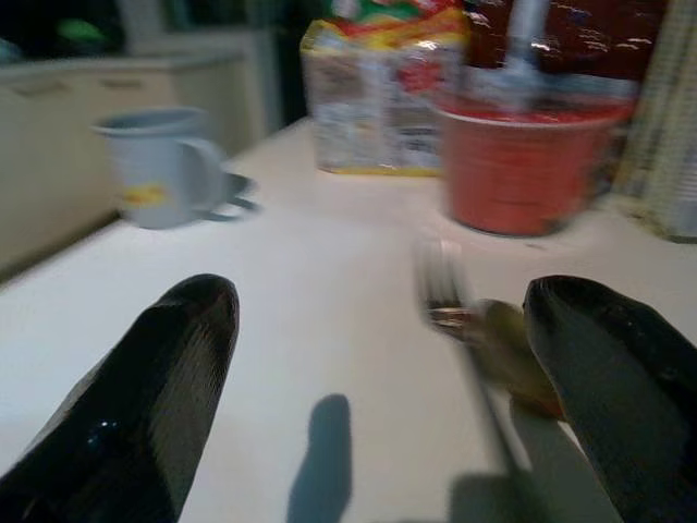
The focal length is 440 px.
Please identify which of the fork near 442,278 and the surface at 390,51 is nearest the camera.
The fork near 442,278 is closer to the camera.
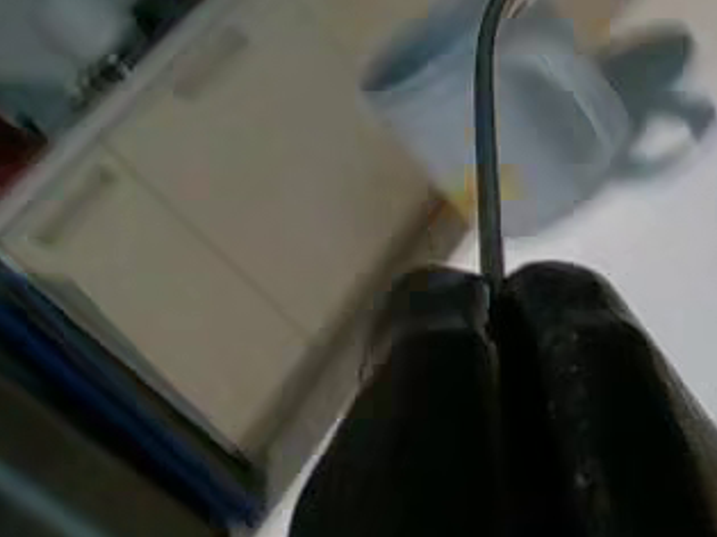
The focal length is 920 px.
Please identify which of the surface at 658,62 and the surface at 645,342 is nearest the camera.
The surface at 645,342 is closer to the camera.
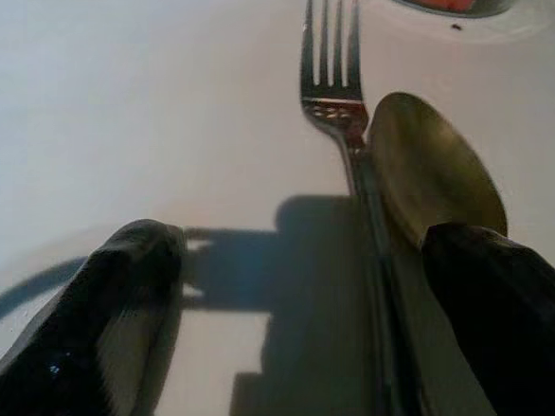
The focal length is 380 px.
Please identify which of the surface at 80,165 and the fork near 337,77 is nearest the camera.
The surface at 80,165 is closer to the camera.
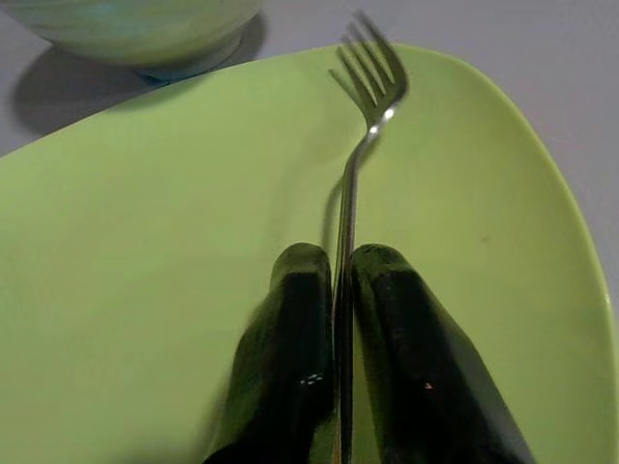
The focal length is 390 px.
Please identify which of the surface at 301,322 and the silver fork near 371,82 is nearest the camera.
The surface at 301,322 is closer to the camera.
